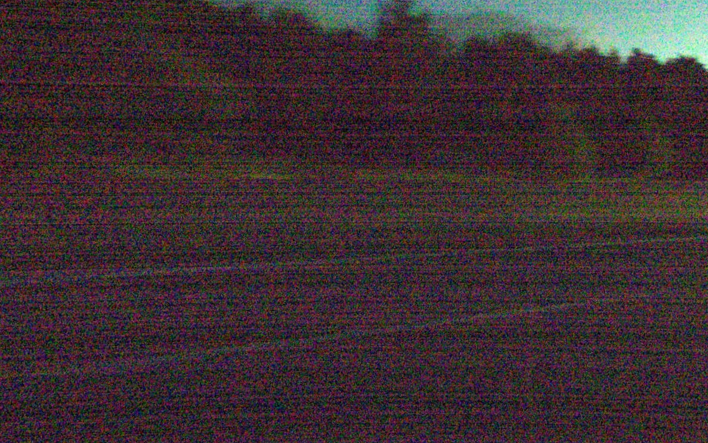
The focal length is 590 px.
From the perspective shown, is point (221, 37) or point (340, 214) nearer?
point (340, 214)

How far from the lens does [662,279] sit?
7554mm

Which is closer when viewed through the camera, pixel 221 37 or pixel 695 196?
pixel 695 196

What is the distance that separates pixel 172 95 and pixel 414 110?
103 ft

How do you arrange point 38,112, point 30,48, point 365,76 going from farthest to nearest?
point 365,76
point 30,48
point 38,112

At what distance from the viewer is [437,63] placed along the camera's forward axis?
56.8m

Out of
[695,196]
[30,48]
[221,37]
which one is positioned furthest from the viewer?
[221,37]

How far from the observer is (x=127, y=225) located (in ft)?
30.4

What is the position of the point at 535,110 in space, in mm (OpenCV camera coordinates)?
(21687, -12731, 67334)

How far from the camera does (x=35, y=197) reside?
888 centimetres

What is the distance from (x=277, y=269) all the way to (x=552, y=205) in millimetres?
6734

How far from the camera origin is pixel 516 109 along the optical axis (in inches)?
2632

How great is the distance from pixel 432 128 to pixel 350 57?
12.3 m

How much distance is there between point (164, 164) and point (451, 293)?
92.6ft

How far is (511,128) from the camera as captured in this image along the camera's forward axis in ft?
210

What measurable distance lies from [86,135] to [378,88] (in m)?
37.0

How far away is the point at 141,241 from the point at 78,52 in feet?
76.6

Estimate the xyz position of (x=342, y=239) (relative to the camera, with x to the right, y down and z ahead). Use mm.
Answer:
(-167, 283, 10412)

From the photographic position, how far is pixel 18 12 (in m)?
29.8

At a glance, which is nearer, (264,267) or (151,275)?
(151,275)

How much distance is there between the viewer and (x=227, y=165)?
34.6 metres

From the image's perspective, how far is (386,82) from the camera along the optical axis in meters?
61.9

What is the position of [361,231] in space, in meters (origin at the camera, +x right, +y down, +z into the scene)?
(0.17, 0.16, 10.62)
